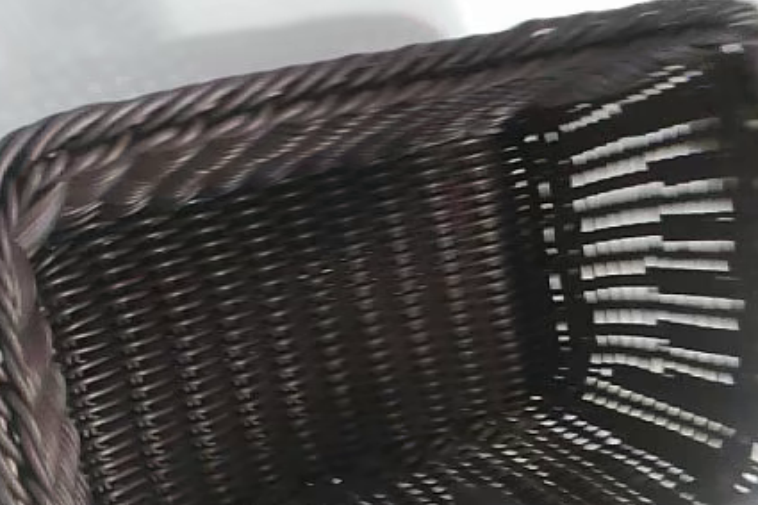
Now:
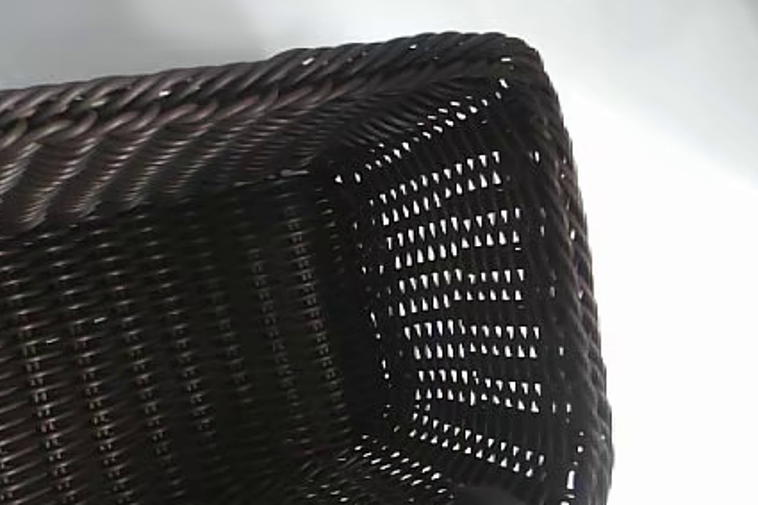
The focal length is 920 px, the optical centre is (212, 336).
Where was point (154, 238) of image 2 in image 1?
[344, 200]
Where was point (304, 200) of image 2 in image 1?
[493, 160]
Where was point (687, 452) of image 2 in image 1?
out of view
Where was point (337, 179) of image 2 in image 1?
[529, 138]
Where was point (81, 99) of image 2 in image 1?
[322, 78]
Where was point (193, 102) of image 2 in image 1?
[428, 77]
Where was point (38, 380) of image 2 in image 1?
[233, 338]
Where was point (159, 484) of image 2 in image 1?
[340, 438]
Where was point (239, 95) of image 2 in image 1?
[470, 69]
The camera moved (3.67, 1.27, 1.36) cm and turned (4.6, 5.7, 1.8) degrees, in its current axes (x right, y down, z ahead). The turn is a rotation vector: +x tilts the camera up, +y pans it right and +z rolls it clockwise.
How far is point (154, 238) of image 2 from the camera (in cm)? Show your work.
Match in image 1: (344, 200)
Lens distortion: small
Corrected for the turn = (344, 200) rotated by (-4.6, -5.7, -1.8) degrees = (248, 273)
Parallax in x = 248 − 154 = 94 px
Pixels from centre = 248 − 212 = 36 px
Depth = (focal length × move right − pixels from centre × move ahead) ÷ parallax = (920 × 3.67 − 36 × 1.36) ÷ 94 = (3376.4 − 48.96) ÷ 94 = 3327.44 ÷ 94 = 35.4 cm
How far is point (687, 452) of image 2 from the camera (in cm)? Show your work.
Match in image 1: out of view, so can't triangulate
Depth ≈ 55.2 cm
